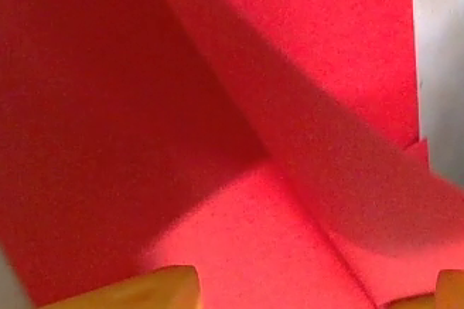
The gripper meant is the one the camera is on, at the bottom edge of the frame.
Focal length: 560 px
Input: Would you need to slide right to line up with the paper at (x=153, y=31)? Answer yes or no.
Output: no
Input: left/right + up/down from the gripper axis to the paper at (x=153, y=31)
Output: 27 mm to the left and 41 mm up
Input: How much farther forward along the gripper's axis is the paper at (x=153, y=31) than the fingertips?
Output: 16 mm
